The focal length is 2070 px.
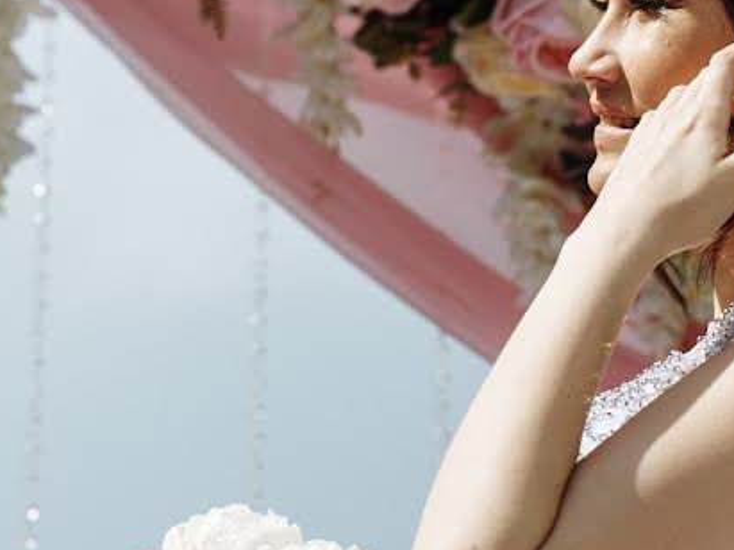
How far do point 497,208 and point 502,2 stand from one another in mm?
368

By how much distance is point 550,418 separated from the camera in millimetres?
1496

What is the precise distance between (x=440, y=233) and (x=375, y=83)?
0.27 meters

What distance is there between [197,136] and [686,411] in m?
1.96

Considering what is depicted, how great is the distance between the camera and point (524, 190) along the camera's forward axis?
330 cm

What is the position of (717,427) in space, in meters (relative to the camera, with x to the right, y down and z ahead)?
(0.26, 0.11, 1.52)

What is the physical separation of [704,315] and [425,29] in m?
0.63

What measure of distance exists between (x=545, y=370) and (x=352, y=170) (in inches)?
76.6

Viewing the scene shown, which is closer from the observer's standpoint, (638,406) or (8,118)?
(638,406)

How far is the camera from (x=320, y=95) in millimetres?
3280

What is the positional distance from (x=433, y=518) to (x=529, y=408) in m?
0.11

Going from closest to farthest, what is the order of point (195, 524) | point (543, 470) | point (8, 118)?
point (543, 470) < point (195, 524) < point (8, 118)

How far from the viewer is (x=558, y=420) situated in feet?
4.91

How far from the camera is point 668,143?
62.0 inches

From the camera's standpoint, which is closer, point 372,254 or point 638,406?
point 638,406

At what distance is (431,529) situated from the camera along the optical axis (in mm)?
1509

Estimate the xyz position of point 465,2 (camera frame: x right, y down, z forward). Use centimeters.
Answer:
(15, -42, 323)

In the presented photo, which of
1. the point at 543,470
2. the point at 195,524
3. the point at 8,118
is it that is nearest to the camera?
the point at 543,470

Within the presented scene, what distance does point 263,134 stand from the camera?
336cm

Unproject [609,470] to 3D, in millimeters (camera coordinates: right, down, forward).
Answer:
(176, 142, 1503)

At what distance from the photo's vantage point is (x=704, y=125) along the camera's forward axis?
157cm

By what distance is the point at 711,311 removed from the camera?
126 inches
